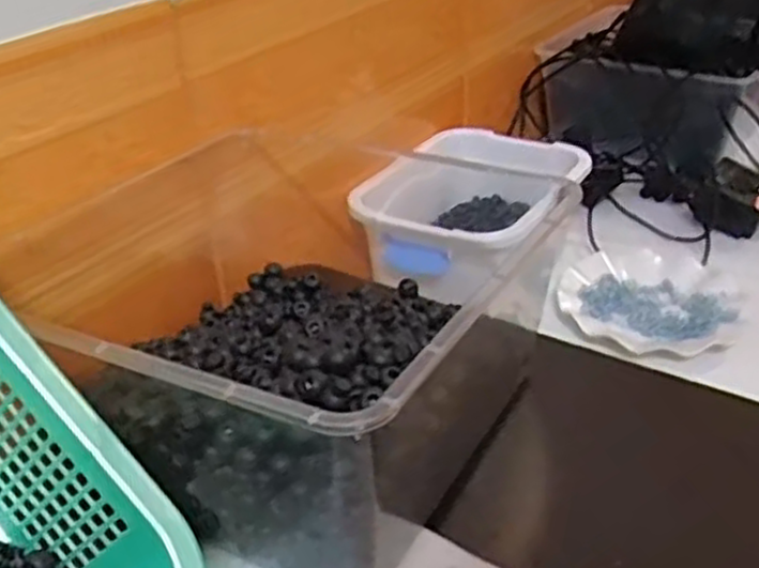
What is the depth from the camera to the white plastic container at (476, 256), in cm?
90.6
